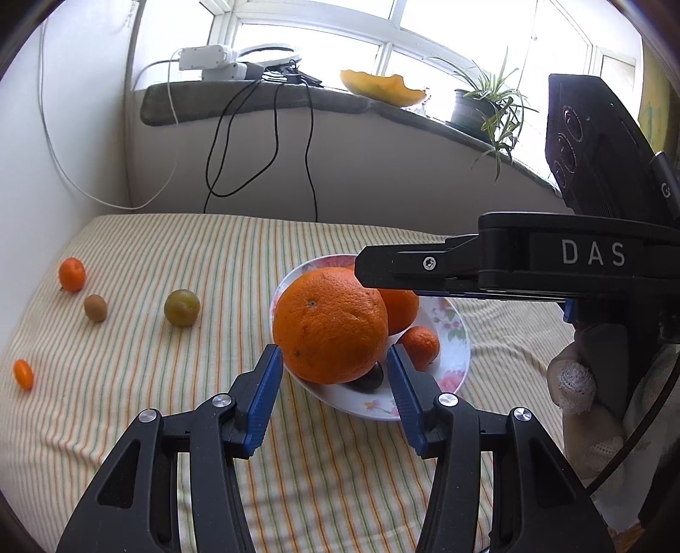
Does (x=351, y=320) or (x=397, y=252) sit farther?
(x=351, y=320)

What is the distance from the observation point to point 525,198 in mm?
579

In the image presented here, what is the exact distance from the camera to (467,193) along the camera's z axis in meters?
0.544

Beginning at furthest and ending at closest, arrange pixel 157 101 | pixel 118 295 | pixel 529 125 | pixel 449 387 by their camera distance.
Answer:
pixel 529 125 → pixel 157 101 → pixel 118 295 → pixel 449 387

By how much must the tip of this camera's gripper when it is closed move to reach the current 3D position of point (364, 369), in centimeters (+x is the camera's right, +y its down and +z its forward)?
(1.7, 1.5, 1.2)

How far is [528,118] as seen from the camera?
1.072 m

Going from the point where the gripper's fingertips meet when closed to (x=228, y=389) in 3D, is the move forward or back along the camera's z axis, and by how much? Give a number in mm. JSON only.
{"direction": "forward", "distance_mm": 37}

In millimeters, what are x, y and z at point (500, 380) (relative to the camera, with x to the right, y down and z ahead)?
(175, 103, 222)

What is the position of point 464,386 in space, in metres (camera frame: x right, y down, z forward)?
(0.122, 0.098, 0.211)

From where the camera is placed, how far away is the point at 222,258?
10.71 inches

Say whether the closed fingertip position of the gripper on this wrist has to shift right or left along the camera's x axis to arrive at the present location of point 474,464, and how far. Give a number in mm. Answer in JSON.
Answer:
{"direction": "right", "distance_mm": 34}

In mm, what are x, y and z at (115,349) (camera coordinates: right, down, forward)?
(-188, 57, 160)

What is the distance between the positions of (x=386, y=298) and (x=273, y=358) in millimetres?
113

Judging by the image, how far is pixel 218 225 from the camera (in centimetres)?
31.5

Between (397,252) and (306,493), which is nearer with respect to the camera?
(397,252)

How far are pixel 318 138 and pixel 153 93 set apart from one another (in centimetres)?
32.7

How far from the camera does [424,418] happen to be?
70 millimetres

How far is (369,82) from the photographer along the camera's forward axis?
0.375 meters

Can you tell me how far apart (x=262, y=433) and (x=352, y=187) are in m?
0.485

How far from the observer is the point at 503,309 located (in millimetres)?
320

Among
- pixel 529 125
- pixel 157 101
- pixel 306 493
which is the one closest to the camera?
pixel 306 493

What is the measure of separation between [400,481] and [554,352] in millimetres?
307

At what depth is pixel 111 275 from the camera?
0.698 ft

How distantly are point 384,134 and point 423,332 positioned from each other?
1.287 feet

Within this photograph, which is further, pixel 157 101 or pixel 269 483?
pixel 157 101

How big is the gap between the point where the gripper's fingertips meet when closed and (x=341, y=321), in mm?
16
